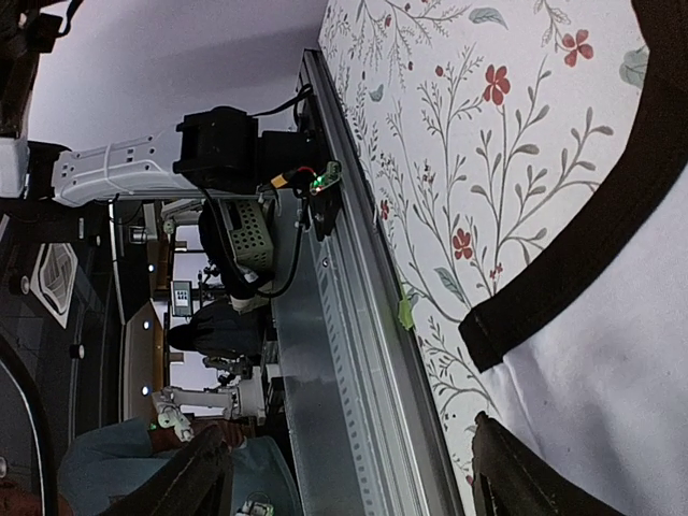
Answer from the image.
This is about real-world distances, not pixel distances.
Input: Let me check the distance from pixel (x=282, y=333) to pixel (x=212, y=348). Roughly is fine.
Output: Roughly 211 cm.
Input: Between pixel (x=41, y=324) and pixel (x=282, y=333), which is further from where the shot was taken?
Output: Pixel (x=41, y=324).
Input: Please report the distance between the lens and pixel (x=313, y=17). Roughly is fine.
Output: Roughly 46 cm.
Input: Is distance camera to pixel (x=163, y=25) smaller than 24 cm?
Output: No.
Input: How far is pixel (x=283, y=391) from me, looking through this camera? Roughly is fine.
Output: Roughly 72 cm.
